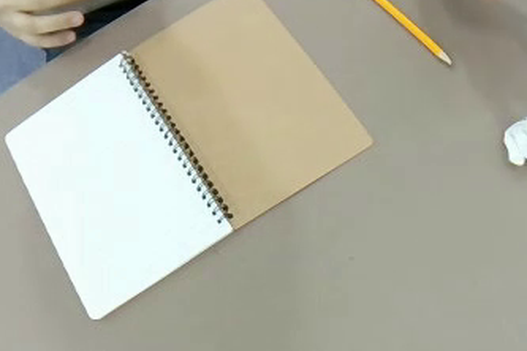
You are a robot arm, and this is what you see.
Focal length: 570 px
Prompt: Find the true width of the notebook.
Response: 28.0 centimetres.

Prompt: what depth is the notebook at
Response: 49.0 centimetres.

